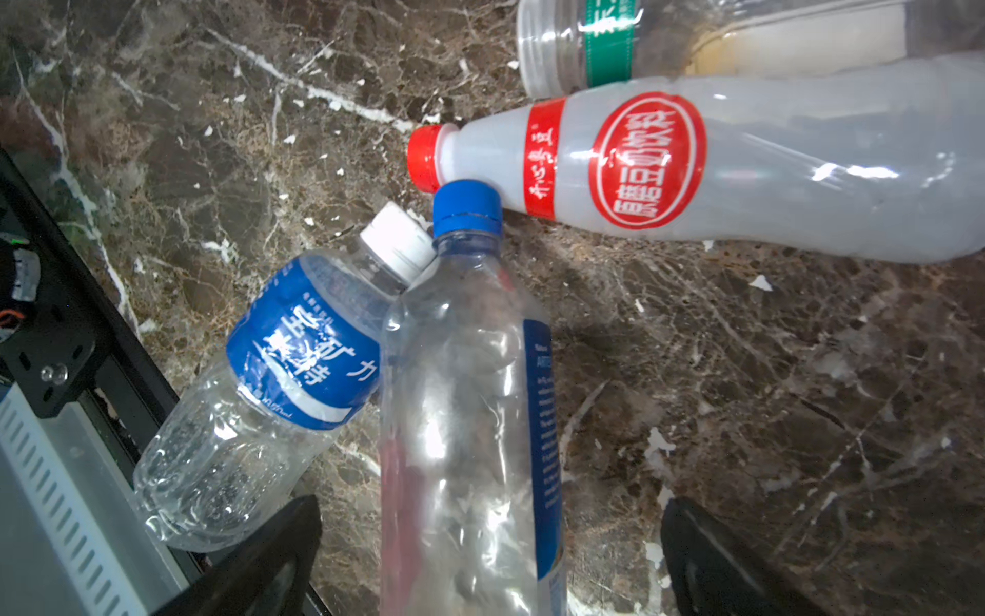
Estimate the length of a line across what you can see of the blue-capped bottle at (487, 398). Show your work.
Real span ≈ 6.0 cm
Opposite edges: (382, 398), (554, 398)
Span in pixels = 554 − 382 = 172 px
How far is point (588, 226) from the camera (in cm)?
14.3
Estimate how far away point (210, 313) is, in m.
0.221
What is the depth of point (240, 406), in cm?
13.6
